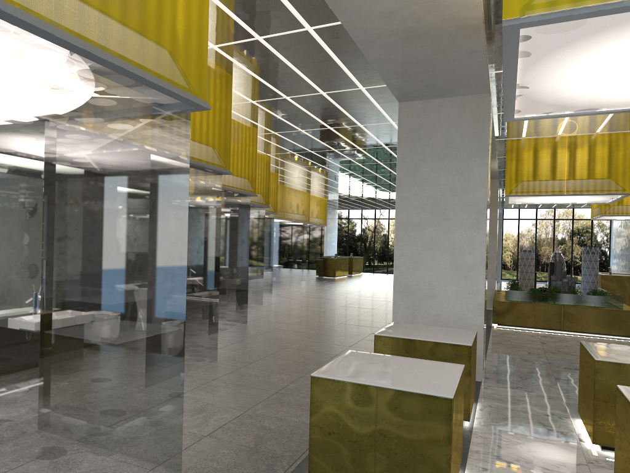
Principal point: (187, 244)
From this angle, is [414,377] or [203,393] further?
[203,393]

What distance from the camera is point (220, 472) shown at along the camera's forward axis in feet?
18.4

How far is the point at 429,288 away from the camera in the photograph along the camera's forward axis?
10.3 meters

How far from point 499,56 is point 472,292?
4.28 m

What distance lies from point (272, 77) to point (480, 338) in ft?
21.3

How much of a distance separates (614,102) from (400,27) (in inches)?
101

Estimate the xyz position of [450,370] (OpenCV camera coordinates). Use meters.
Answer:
(2.80, 1.35, 5.62)

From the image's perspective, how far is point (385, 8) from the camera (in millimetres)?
6425

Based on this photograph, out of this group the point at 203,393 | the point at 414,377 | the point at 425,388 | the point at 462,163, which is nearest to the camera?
the point at 425,388

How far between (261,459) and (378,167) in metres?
19.5

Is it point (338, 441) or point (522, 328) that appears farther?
point (522, 328)

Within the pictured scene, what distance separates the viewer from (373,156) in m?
20.0

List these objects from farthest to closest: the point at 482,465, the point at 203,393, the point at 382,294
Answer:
1. the point at 382,294
2. the point at 203,393
3. the point at 482,465

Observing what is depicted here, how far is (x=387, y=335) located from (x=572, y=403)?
3.65 meters

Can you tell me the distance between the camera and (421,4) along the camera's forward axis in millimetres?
6281

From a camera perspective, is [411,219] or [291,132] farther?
[291,132]

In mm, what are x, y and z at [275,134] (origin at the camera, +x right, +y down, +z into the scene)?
(2792, -3472, 16601)

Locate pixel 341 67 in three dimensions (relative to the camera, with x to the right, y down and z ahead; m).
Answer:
(3.01, -3.44, 10.21)

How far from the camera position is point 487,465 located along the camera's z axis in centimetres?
599

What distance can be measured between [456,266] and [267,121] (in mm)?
6797

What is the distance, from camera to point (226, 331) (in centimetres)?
1441

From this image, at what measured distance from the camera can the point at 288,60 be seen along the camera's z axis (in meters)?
9.88

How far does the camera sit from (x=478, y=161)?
9.84m
